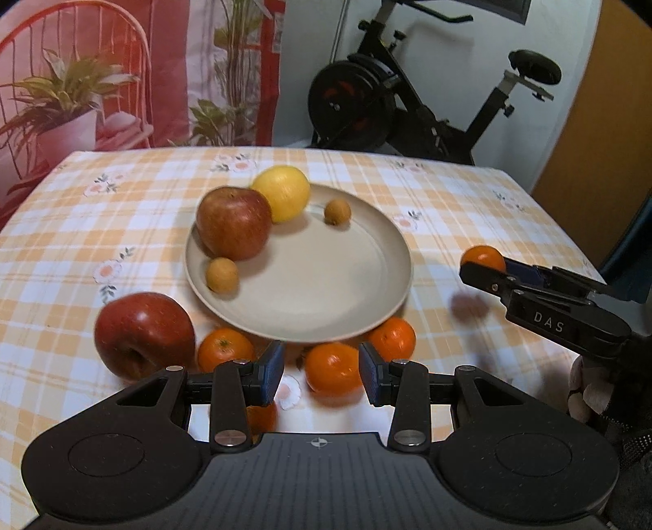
(1) Estimate how far from the lens the point at (339, 199) is. Answer in a sentence.
Solution: Relative to the camera, the point at (339, 199) sits at a depth of 12.1 inches.
(2) Give me the depth of the point at (305, 133). Answer in a sentence.
Solution: The point at (305, 133) appears at a camera distance of 61.8 inches.
(3) Depth estimate for the point at (509, 314), please. Answer in a sentence.
Solution: Looking through the camera, the point at (509, 314) is about 6.5 inches away.
(4) Tell me if the point at (574, 290) is nearer to the camera than 20 inches. (Y/N)
Solution: Y.
(5) Work out how far the point at (221, 279) is from the camera's viewpoint. Answer in a sentence.
Solution: The point at (221, 279) sits 8.7 inches from the camera.
(6) What's the as-the-crow-flies distance from the point at (371, 163) to the point at (574, 290)? Answer in a sentence.
Solution: A straight line from the point at (371, 163) to the point at (574, 290) would be 13.5 inches long.
(7) Estimate the distance between the camera and the point at (572, 217). Answer in a sentence.
Solution: The estimated depth of the point at (572, 217) from the camera is 24.7 inches.
